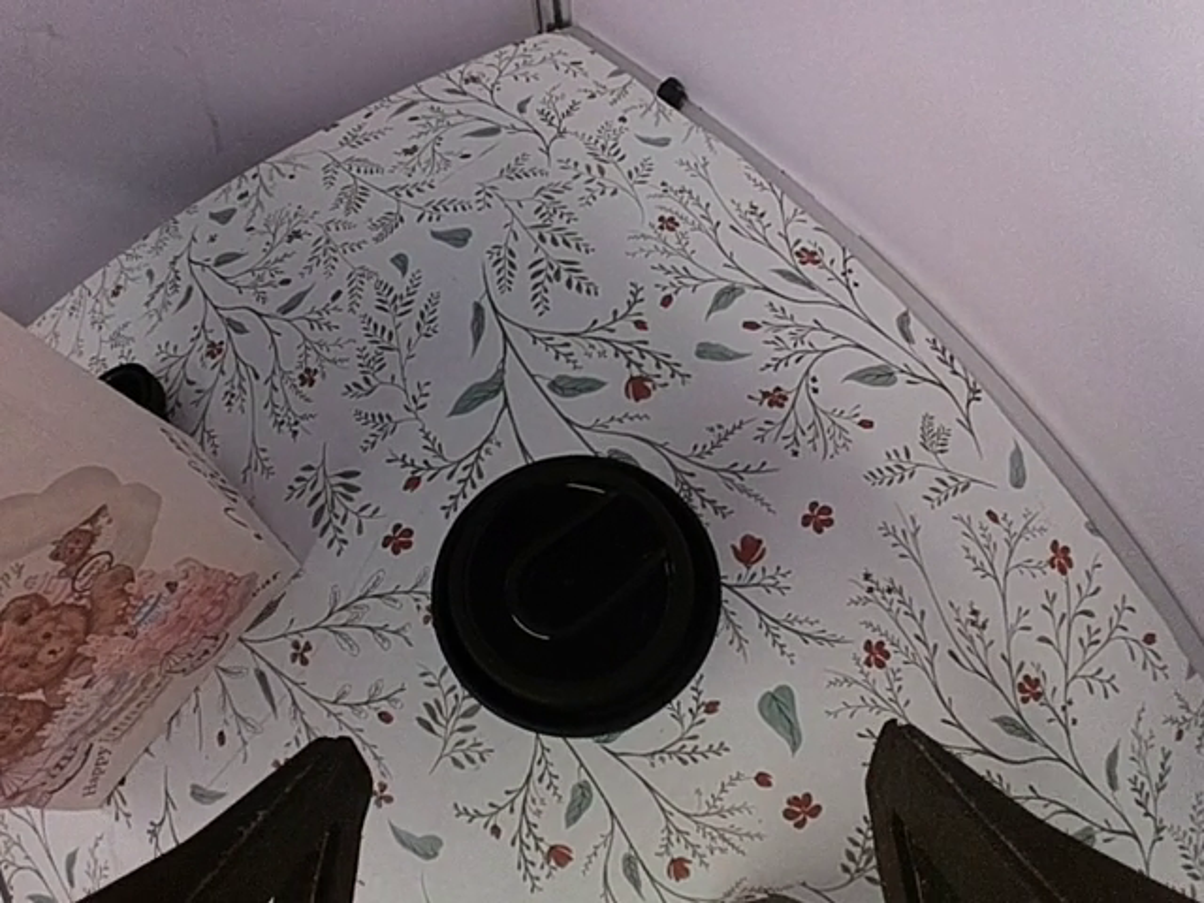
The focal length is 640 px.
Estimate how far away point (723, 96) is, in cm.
44.4
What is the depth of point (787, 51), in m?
0.36
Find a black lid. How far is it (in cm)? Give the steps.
Location: (574, 593)
Edge pixels: (433, 596), (719, 596)
Apparent span = 719 − 433 = 286 px
Physical span ≈ 8.7 cm
Depth = focal length × physical span / apparent span = 640 × 8.7 / 286 = 19.5 cm
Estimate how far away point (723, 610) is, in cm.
29.1
